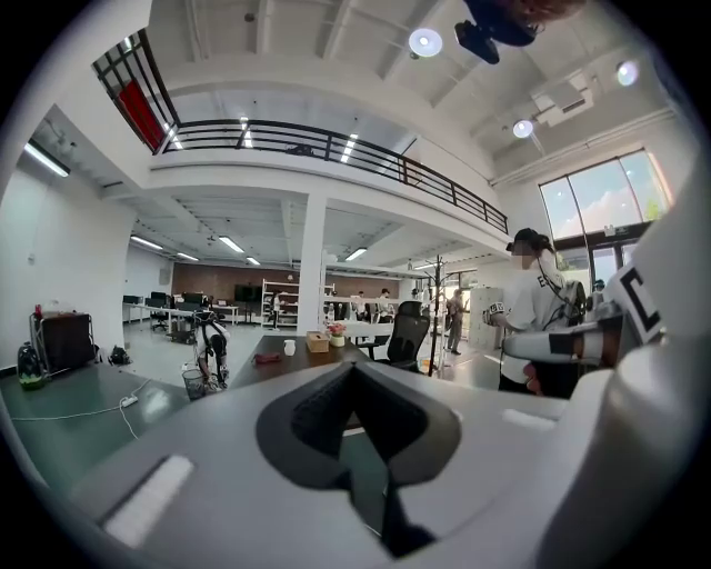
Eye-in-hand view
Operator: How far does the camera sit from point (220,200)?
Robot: Measured from the camera, point (220,200) is 2.01 meters away.
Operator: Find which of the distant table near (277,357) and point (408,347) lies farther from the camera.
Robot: Ranking the distant table near (277,357) and point (408,347) by depth, the farther comes out as point (408,347).
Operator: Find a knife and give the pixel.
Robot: This image doesn't seem to have a knife in it.
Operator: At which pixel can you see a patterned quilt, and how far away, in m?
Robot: I can't see the patterned quilt here.
